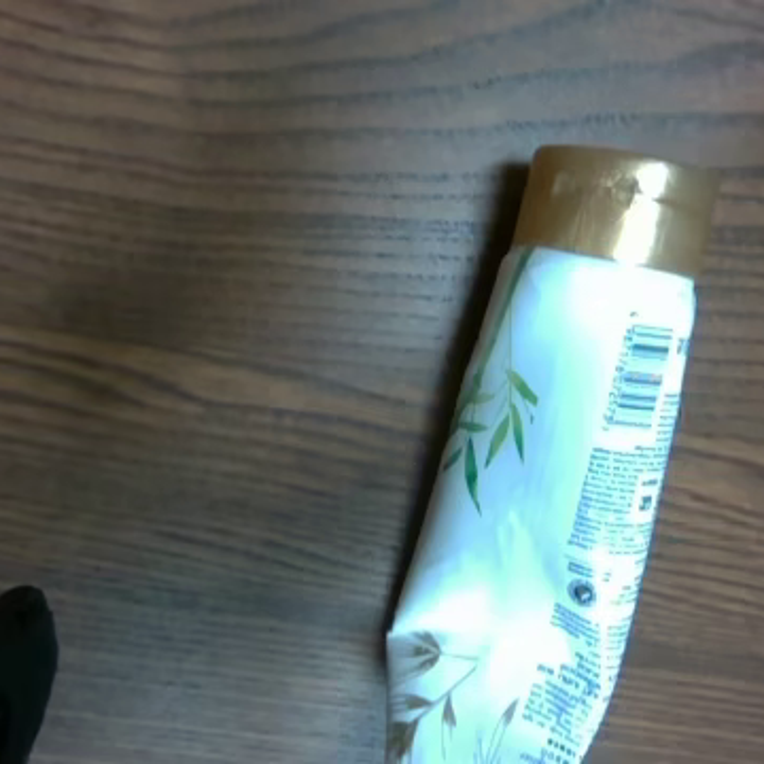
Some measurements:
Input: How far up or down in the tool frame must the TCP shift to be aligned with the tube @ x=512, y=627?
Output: 73 mm down.
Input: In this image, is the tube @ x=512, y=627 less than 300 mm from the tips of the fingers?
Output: Yes.
